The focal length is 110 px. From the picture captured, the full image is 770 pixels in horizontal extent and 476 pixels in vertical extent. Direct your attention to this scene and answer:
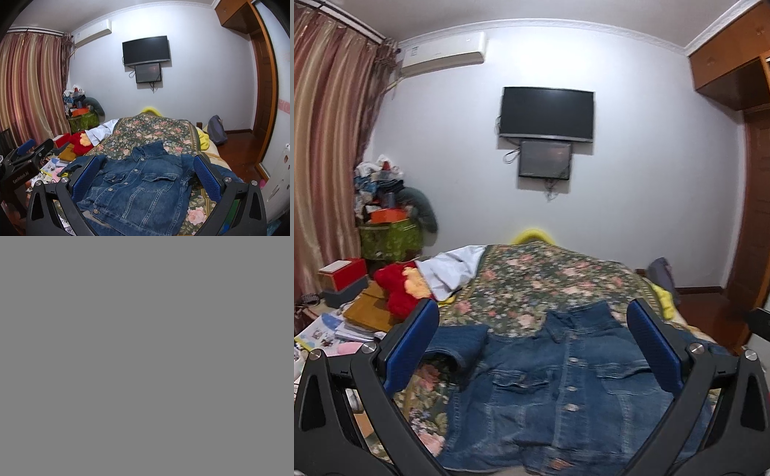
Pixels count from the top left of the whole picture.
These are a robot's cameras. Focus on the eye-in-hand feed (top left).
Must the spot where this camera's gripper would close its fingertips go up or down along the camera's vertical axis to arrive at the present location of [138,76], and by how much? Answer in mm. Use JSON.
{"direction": "up", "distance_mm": 752}

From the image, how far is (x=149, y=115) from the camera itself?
1.142 m

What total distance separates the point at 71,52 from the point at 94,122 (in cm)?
170.7

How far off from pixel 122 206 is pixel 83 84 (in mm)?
2279

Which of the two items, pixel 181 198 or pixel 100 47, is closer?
pixel 181 198

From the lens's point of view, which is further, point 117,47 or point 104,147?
point 117,47

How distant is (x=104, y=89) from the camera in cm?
188.3

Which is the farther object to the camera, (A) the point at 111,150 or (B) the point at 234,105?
(B) the point at 234,105

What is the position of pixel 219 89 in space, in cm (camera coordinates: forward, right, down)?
(151.9, 124.1, -55.9)

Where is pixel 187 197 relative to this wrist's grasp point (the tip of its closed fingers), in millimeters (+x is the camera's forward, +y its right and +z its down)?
(128, 119, 181)

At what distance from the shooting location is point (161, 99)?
1783mm

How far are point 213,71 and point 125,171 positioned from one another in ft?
6.135

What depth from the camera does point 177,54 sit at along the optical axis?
4.848 ft

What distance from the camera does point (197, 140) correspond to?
69.4cm

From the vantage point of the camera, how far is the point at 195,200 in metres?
0.248

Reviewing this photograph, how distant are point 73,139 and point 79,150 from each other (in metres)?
0.129

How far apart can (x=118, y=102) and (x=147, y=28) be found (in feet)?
4.757

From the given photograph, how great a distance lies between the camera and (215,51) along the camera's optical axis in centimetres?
131.2

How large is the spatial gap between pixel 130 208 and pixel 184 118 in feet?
5.722

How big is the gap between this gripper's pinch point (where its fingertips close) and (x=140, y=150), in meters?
0.558

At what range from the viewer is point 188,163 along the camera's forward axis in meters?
0.367

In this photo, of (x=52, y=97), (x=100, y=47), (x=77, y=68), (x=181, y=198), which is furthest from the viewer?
(x=77, y=68)

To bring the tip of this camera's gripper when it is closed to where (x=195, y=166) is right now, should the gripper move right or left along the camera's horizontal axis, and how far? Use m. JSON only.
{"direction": "right", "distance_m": 0.050}

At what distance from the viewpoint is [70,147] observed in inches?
34.44

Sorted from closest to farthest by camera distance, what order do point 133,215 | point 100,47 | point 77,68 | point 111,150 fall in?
point 133,215 < point 111,150 < point 100,47 < point 77,68

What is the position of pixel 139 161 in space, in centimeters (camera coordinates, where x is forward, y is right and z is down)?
(57.5, -3.6, 21.1)

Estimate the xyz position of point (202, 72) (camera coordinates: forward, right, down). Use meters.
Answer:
(1.498, 0.907, -0.794)
